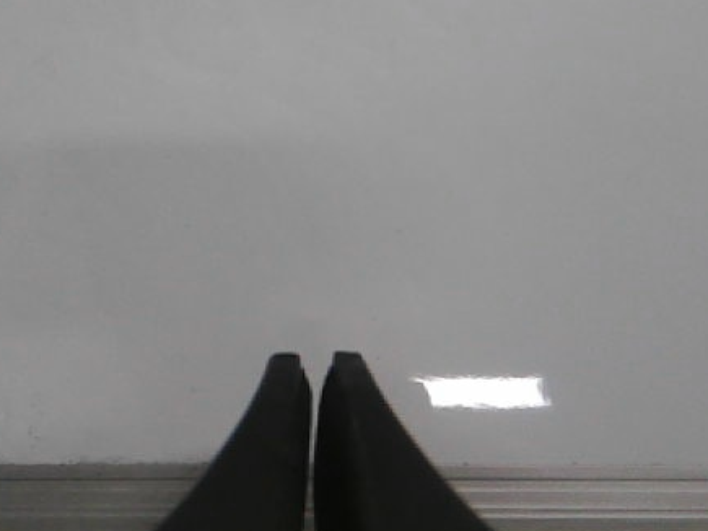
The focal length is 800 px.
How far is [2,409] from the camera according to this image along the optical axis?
0.510ft

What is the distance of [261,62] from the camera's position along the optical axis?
158mm

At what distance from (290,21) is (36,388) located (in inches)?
3.43

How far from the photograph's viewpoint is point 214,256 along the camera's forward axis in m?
0.16

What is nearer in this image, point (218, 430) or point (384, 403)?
point (384, 403)

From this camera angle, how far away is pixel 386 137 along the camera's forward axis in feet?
0.51

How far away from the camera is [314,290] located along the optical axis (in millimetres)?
155

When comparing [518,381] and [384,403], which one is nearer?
[384,403]

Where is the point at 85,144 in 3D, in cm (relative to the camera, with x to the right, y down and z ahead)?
(-5.4, -2.4, 15.8)

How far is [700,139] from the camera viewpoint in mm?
159

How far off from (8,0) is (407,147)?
8.8 cm

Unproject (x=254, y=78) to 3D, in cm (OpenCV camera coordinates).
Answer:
(-2.0, -3.7, 15.8)

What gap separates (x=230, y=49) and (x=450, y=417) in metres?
0.08

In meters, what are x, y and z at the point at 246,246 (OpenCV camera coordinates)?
(-0.021, -0.004, 0.156)

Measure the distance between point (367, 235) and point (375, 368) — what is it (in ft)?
0.08

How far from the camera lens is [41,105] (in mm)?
158

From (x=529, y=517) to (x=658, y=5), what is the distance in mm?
101

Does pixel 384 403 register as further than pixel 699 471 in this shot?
No

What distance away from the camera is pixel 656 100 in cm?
16.0

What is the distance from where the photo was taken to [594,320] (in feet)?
0.51
